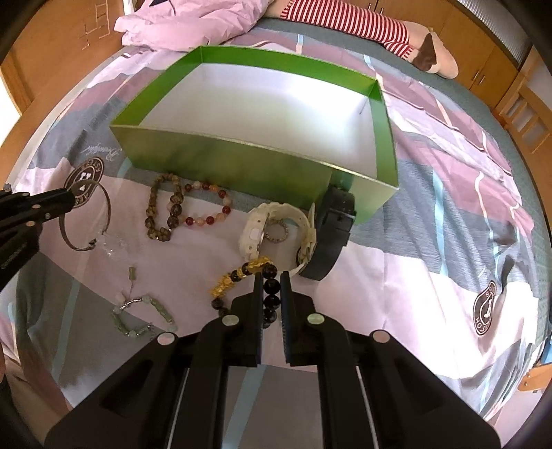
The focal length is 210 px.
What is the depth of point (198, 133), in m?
0.145
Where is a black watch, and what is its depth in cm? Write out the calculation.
Position in the image: (331, 235)
Endpoints: (316, 230), (348, 239)
Apparent size = √((348 − 316)² + (239 − 230)²) = 33 px
Actual size ≈ 2.3 cm
Distance = focal length × actual size / apparent size = 210 × 2.3 / 33 = 14.6 cm
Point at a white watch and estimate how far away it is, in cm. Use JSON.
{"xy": [255, 228], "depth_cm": 15.8}
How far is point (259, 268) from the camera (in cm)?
12.6
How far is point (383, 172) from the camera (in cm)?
17.4
